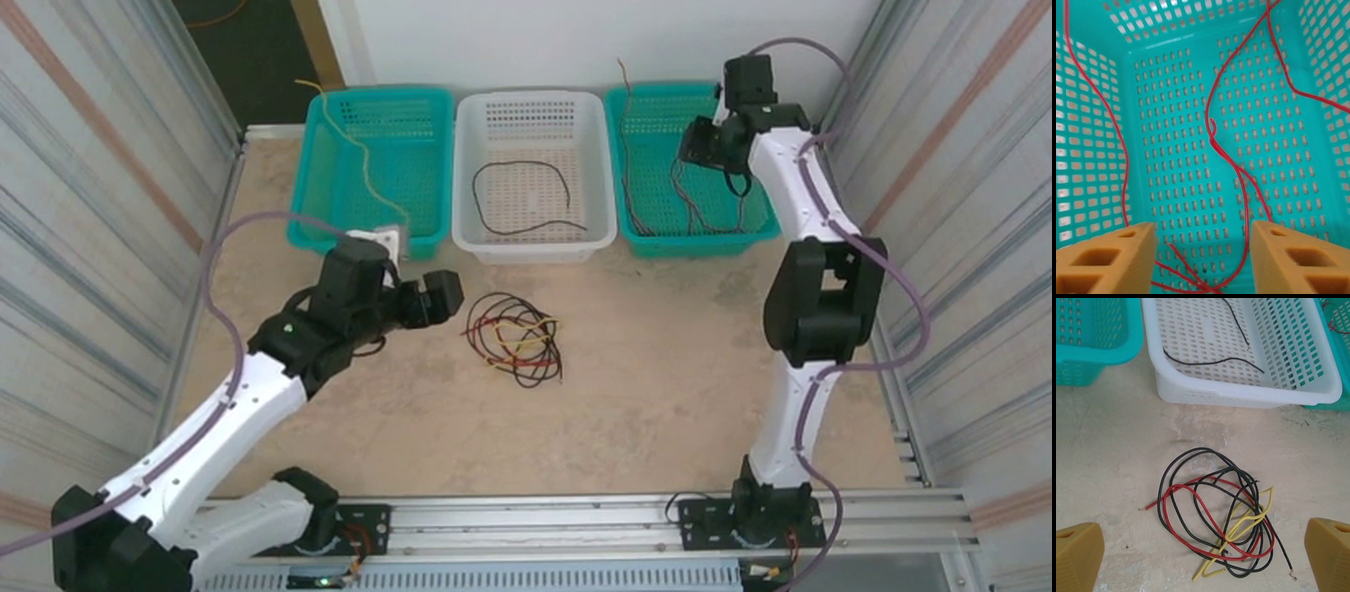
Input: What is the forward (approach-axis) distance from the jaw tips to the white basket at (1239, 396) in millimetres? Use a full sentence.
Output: The white basket at (1239, 396) lies ahead of the gripper tips, along the gripper axis, by 169 mm.
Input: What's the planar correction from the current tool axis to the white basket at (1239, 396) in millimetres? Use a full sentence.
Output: Aligning the claw with the white basket at (1239, 396) in the gripper's frame takes 38 mm right and 9 mm up.
